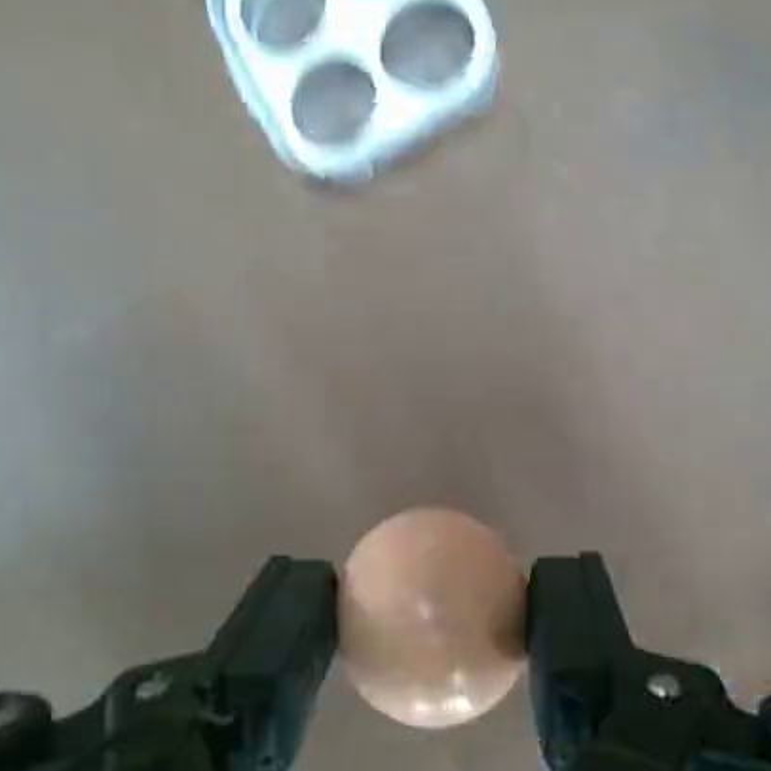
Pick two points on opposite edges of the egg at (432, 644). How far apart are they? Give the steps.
Physical size ≈ 3.8 cm
Opposite edges: (432, 507), (432, 728)
Size in the image = 728 − 507 = 221 px
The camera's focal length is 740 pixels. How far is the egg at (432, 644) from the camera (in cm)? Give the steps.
Depth = focal length × physical size / size in the image = 740 × 3.8 / 221 = 12.7 cm
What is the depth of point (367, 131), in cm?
30.4
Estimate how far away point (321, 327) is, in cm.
34.8
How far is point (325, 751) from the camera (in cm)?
37.1
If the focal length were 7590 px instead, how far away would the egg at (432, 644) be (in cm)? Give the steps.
Depth = focal length × physical size / size in the image = 7590 × 3.8 / 221 = 130.5 cm
